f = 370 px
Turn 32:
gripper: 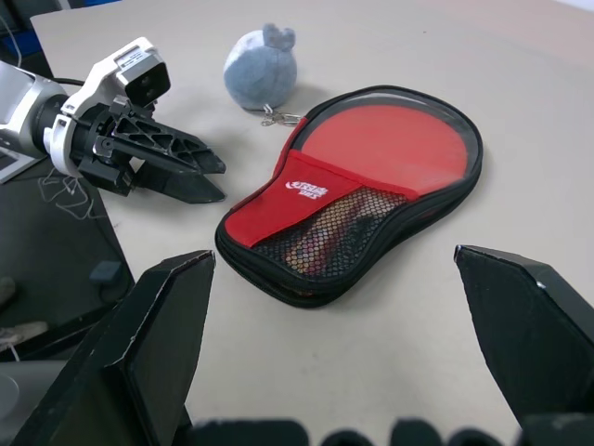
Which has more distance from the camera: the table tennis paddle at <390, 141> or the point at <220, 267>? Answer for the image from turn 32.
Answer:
the table tennis paddle at <390, 141>
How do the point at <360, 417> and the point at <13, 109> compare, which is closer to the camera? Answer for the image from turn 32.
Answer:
the point at <360, 417>
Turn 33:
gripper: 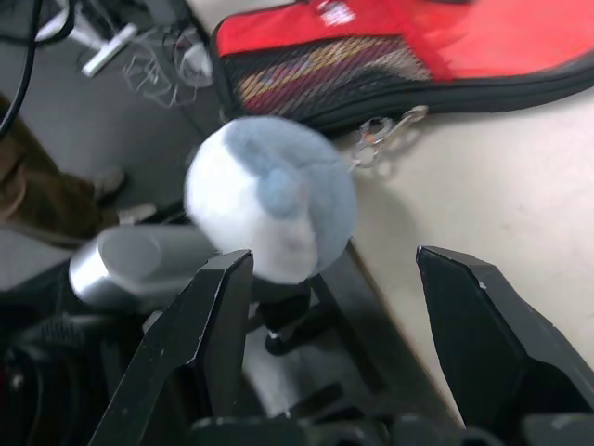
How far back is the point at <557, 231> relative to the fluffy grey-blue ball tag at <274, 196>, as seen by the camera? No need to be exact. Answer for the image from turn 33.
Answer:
approximately 3 cm
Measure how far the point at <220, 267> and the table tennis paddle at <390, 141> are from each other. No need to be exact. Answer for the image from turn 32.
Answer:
approximately 20 cm
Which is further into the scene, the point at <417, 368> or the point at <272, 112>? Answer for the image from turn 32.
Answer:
the point at <272, 112>
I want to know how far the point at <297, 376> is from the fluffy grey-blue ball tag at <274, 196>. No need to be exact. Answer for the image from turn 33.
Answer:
approximately 88 cm
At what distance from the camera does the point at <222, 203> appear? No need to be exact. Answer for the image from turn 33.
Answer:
approximately 15 cm
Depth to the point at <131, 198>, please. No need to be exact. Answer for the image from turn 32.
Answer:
approximately 33 cm
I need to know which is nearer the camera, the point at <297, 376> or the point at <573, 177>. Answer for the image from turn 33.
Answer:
the point at <573, 177>
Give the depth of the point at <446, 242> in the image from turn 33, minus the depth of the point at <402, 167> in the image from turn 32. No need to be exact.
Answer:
-15 cm
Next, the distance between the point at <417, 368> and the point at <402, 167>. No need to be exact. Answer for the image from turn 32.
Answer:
approximately 18 cm
